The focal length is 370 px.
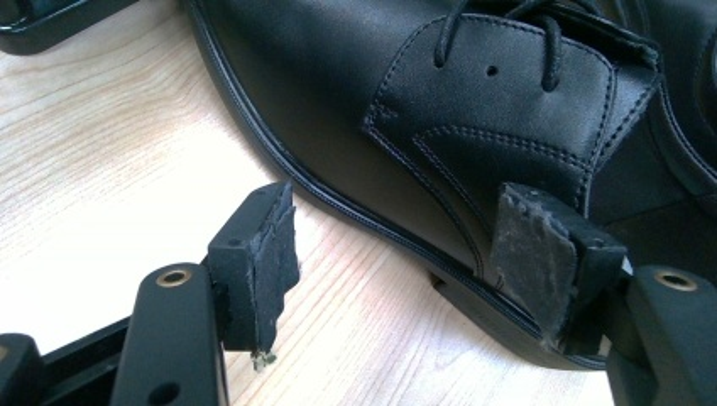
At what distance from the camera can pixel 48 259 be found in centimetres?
13.8

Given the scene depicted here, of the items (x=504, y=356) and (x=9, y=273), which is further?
(x=504, y=356)

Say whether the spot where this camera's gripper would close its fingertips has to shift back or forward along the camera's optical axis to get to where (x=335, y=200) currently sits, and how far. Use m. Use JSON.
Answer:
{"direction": "forward", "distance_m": 0.054}

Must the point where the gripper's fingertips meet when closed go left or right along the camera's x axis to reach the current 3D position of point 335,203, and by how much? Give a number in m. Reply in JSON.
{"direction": "left", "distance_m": 0.020}

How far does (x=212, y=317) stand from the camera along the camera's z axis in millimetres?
60

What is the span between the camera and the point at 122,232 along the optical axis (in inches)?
5.84

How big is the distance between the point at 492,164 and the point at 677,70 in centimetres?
9.9

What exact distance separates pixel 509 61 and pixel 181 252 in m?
0.142

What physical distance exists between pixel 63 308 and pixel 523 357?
20.0cm

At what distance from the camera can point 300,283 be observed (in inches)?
6.44

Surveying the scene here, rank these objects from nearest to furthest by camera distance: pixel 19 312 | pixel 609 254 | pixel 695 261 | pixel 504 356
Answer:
pixel 609 254 → pixel 19 312 → pixel 695 261 → pixel 504 356

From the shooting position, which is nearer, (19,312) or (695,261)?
(19,312)

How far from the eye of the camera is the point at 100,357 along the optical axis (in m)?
0.064

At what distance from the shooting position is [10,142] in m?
0.146

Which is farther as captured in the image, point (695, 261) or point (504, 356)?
point (504, 356)

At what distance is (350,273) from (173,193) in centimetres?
8.6

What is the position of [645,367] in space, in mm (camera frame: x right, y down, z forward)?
(48, 28, 61)

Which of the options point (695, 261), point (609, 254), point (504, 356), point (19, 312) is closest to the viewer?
point (609, 254)

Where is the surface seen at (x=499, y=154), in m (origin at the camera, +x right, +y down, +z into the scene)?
(0.044, -0.015, 0.114)

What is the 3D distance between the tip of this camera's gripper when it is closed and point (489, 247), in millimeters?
43

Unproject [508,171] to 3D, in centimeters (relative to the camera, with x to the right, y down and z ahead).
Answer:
(4.7, -1.0, 11.4)

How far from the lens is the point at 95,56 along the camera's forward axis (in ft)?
0.543

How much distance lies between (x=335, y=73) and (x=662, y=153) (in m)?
0.135

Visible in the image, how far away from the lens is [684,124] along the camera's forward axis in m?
0.143

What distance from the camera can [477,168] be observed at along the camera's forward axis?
0.388ft

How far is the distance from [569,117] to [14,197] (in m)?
0.198

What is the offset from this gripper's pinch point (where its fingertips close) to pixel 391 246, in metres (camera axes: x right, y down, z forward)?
(0.006, 0.019, 0.071)
